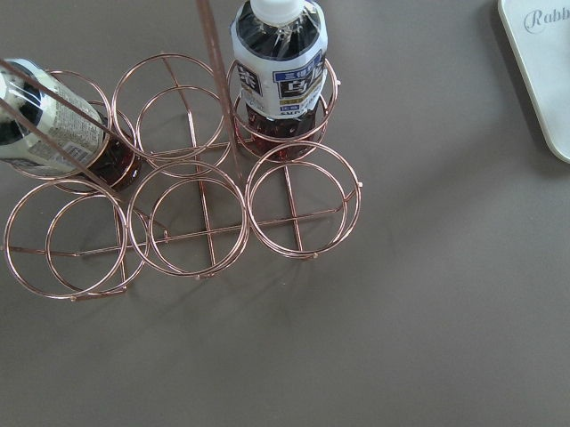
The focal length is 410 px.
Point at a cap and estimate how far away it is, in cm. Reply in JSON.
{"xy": [273, 13], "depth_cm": 23.1}
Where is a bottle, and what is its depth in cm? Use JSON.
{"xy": [280, 39], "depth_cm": 24.9}
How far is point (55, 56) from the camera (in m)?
0.433
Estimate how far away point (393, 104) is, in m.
0.445
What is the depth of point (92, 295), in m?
0.393
